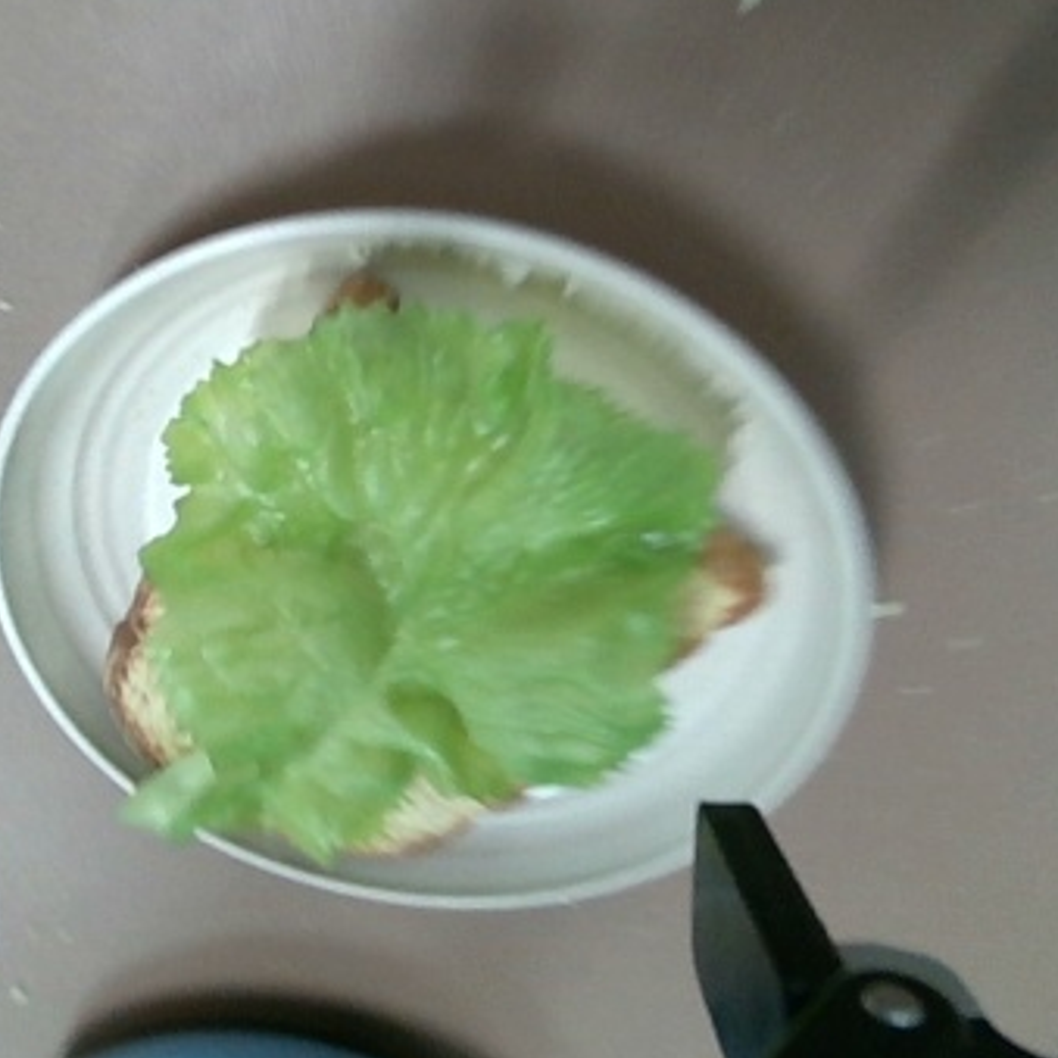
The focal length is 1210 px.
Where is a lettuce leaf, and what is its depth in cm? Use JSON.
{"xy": [422, 563], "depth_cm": 23.5}
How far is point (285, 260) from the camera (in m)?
0.243
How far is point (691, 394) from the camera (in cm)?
25.9
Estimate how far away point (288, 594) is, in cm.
24.1
